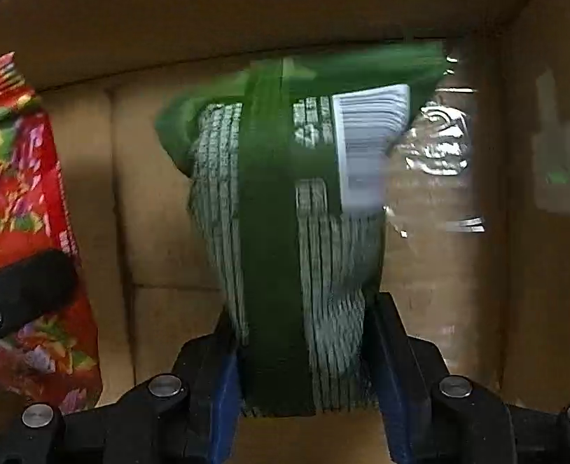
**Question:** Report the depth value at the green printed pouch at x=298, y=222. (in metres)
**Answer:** 0.092 m

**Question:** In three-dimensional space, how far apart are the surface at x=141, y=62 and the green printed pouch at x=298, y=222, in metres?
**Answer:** 0.147 m

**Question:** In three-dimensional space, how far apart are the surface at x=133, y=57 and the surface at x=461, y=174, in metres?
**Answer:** 0.159 m

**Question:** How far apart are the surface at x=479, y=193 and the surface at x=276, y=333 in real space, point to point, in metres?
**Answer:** 0.126 m

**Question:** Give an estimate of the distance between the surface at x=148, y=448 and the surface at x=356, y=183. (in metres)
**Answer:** 0.067 m

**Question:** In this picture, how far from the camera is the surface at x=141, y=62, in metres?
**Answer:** 0.191 m

